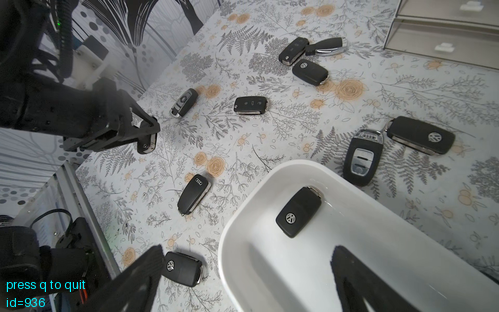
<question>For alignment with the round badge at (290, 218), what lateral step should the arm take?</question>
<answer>2.2 in right.</answer>
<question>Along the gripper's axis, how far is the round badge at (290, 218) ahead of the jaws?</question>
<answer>4.3 in.</answer>
